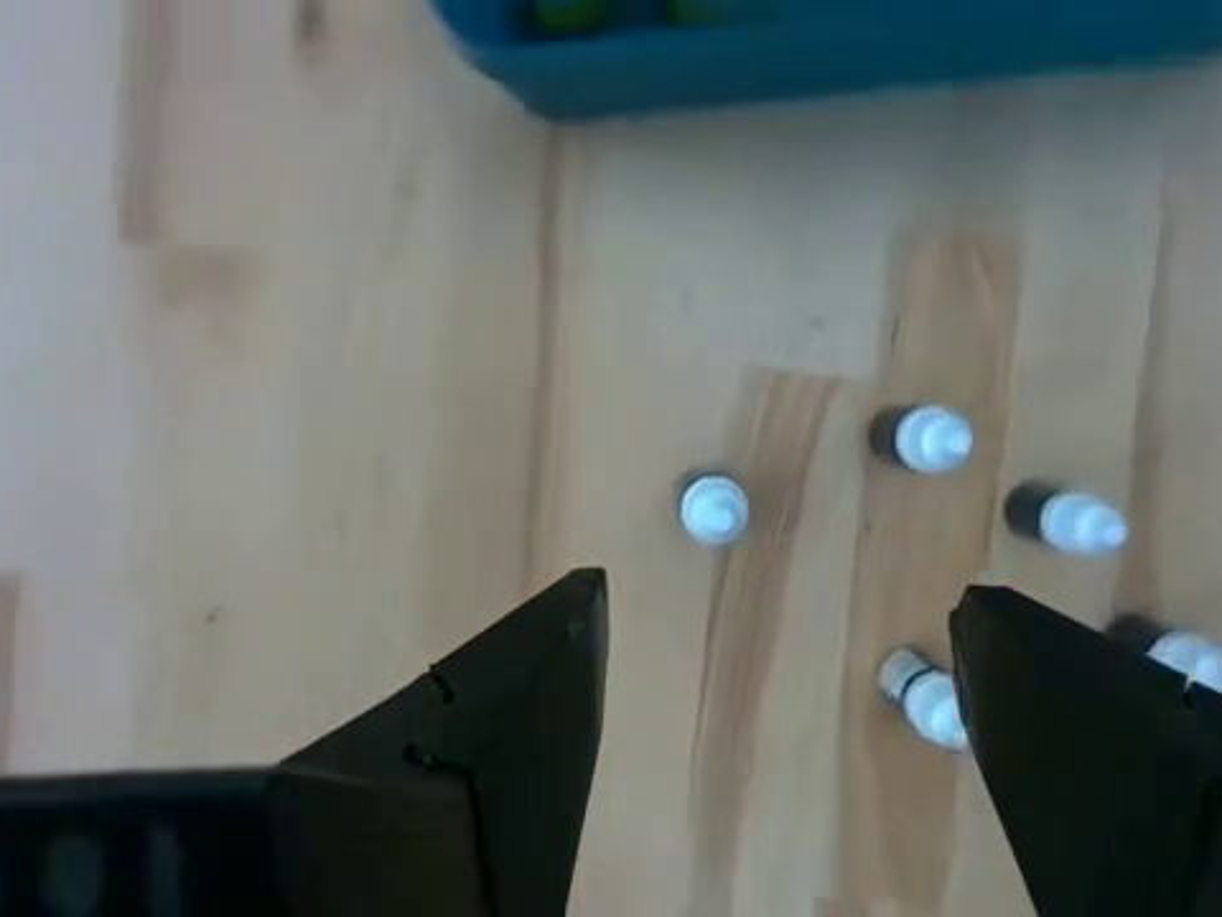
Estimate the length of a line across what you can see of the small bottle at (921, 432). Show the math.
Physical size ≈ 1.8 cm
Endpoints: (921, 406), (921, 472)
Size in the image = 472 − 406 = 66 px
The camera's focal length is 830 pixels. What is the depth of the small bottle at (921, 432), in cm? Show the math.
Depth = focal length × physical size ÷ size in the image = 830 × 1.8 ÷ 66 = 22.6 cm
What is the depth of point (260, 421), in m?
0.23
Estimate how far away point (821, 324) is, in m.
0.25
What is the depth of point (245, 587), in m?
0.24
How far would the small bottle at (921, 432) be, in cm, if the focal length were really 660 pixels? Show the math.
Depth = focal length × physical size ÷ size in the image = 660 × 1.8 ÷ 66 = 18.0 cm
